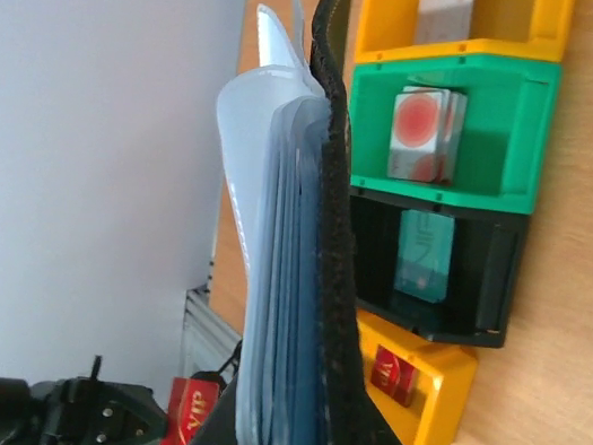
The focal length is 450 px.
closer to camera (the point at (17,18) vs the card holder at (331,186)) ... The card holder at (331,186).
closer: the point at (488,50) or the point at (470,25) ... The point at (488,50).
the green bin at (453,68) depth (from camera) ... 0.370 m.
